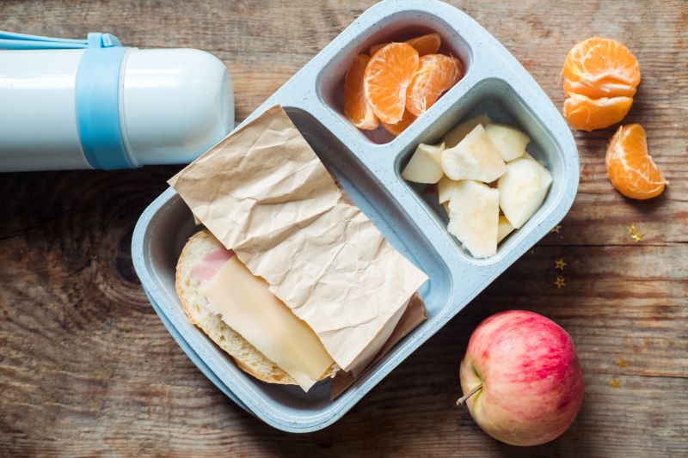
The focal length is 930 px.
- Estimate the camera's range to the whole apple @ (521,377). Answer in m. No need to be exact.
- 0.49 m
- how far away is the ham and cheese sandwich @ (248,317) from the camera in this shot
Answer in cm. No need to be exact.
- 51 cm
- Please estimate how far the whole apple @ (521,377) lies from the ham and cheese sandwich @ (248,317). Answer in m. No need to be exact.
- 0.15 m
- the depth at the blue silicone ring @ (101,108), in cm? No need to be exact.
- 49 cm
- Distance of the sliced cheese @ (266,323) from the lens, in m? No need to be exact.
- 0.51 m
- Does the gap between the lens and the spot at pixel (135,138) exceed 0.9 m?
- no
